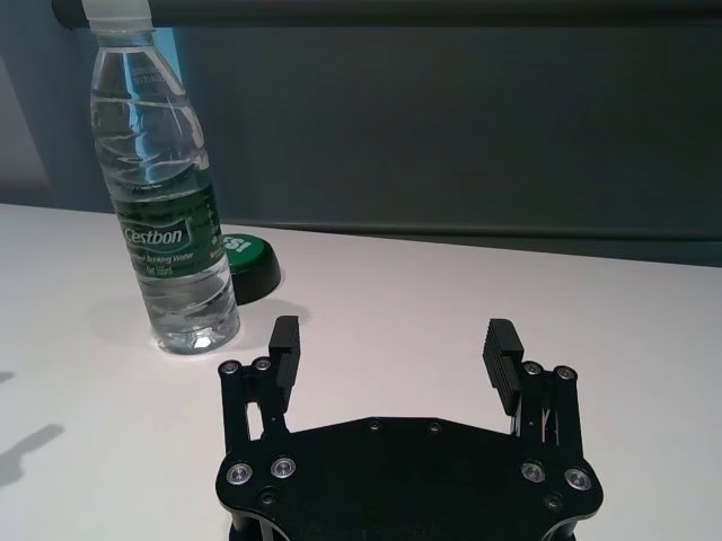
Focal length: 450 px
For point column 331, row 250 and the bottle at column 158, row 192, which is farther from the camera? Answer in JSON.

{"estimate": "point column 331, row 250"}

What is the distance between the camera and point column 255, row 260 in meters? Answer in JSON.

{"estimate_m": 0.380}

Could you work out the distance between the bottle at column 158, row 192 and point column 3, row 241 in meters? Answer in JSON.

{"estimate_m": 0.375}

What's the z-distance of point column 382, row 356 from the camera in meters? Answer in JSON.

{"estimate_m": 0.320}

Is point column 545, row 450 at a shallower depth than point column 271, row 219? Answer in JSON.

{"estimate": true}

Between point column 410, row 306 and point column 3, row 241, which is at greater depth? Answer in JSON.

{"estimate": "point column 3, row 241"}

